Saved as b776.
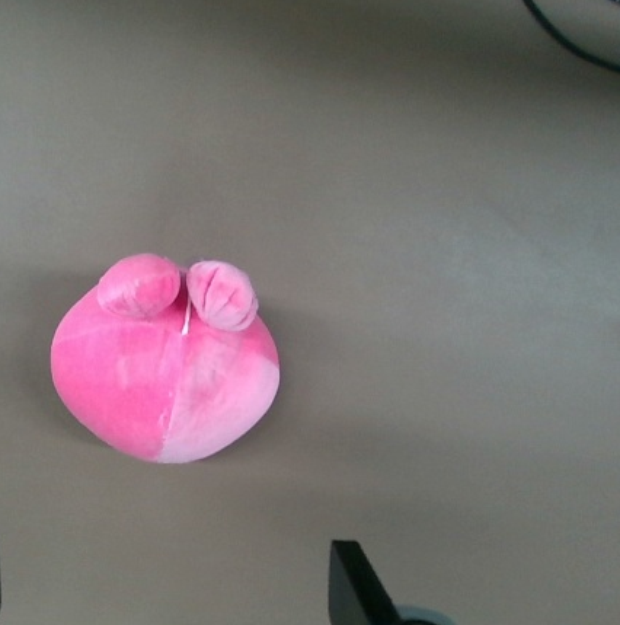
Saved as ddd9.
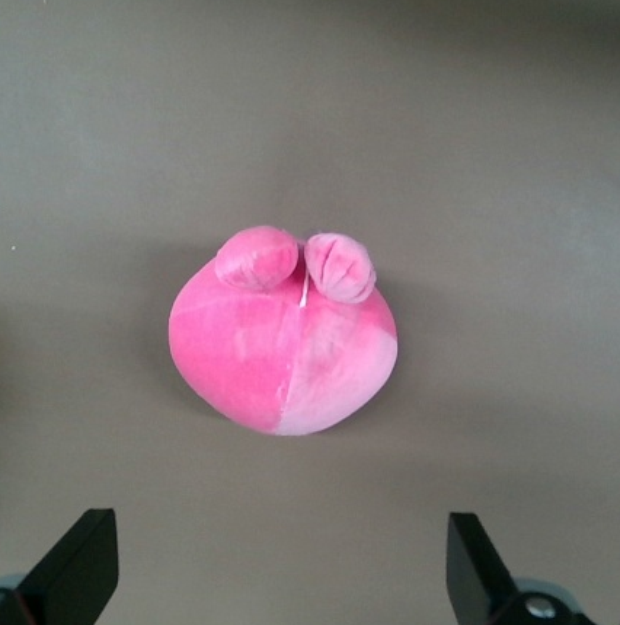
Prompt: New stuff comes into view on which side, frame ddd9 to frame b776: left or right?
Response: Right.

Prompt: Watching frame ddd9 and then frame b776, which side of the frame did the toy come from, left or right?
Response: Right.

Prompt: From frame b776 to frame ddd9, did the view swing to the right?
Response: No.

